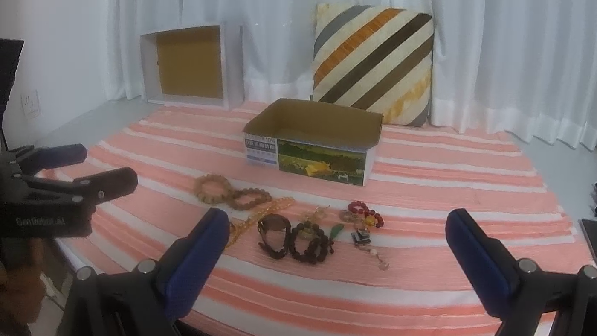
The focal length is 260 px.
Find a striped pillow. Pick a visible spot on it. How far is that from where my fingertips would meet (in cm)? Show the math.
Where the fingertips would meet: at (338, 202), depth ≈ 12.9 cm
Striped pillow: at (373, 53), depth ≈ 77.6 cm
Forward = object depth - fingertip depth = 77.6 - 12.9 = 64.7 cm
Right of the fingertips ≈ 11.2 cm
Down from the fingertips ≈ -27.5 cm
Straight-line distance = sqrt(forward^2 + right^2 + down^2) = sqrt(64.7^2 + 11.2^2 + (-27.5)^2) = 71.2 cm
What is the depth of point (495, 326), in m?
0.22
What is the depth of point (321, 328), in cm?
24.4
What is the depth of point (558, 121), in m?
0.75
